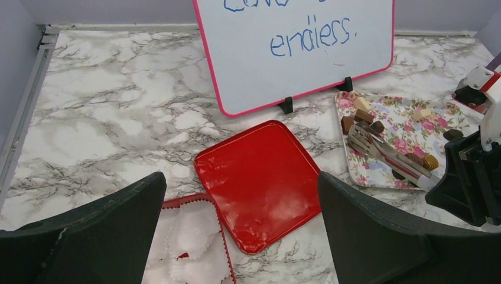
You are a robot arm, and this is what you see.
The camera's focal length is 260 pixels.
Measured against the chocolate @ (362, 115), the red lid @ (258, 171) falls to the left in the image.
If the pink-framed white board @ (286, 47) were picked up and set down at the chocolate @ (362, 115), it would have traveled across the image to the right.
Vertical direction of the chocolate @ (362, 115) from the pink-framed white board @ (286, 47) in the frame: down
The way the chocolate @ (362, 115) must go, vertically in the frame, to land at the red lid @ (258, 171) is down.
